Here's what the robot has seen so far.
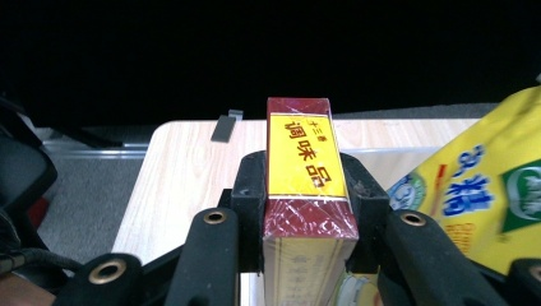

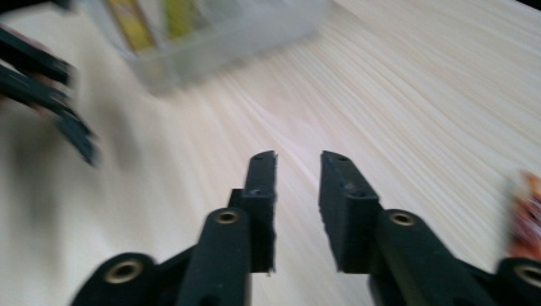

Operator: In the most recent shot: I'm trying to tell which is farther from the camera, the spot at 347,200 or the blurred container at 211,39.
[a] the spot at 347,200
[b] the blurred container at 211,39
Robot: [b] the blurred container at 211,39
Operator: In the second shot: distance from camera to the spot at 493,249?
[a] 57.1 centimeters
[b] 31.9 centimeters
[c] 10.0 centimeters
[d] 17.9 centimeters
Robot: [d] 17.9 centimeters
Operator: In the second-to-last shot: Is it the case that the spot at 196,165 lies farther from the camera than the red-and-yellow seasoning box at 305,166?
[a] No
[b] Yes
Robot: [b] Yes
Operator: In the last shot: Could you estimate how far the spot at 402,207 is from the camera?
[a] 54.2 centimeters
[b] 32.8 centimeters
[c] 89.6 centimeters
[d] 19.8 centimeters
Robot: [d] 19.8 centimeters
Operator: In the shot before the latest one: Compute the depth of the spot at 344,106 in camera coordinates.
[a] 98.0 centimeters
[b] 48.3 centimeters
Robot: [a] 98.0 centimeters
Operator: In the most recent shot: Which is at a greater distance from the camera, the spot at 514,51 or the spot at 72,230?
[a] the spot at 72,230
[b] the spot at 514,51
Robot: [b] the spot at 514,51
